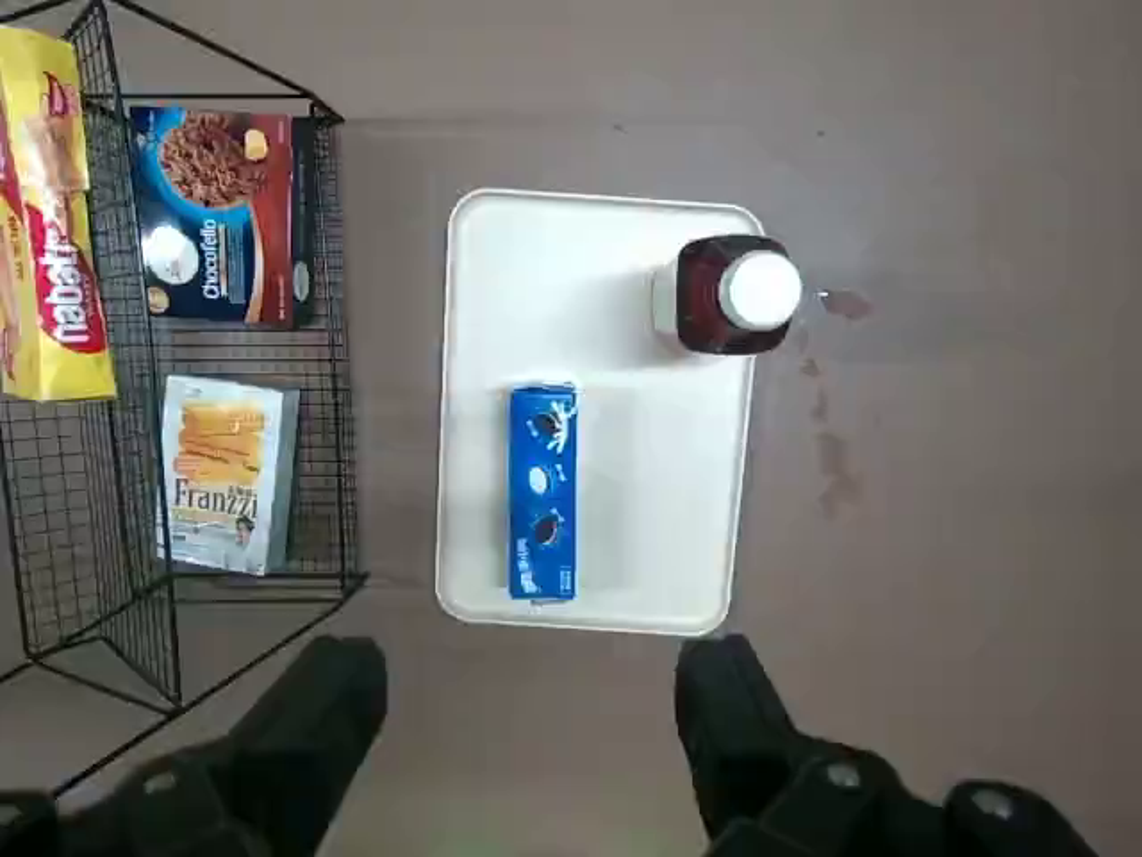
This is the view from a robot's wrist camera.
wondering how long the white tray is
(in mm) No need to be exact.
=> 381 millimetres or so.
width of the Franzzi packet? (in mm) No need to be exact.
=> 101 millimetres, roughly.
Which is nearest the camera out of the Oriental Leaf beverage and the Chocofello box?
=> The Oriental Leaf beverage, I think.
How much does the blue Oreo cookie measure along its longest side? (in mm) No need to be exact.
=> I'd put the blue Oreo cookie at 175 millimetres.
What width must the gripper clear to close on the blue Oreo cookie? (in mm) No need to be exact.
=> 53 millimetres or so.
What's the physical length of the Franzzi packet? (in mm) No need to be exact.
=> Estimated 159 millimetres.
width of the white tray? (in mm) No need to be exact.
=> Around 265 millimetres, I'd say.
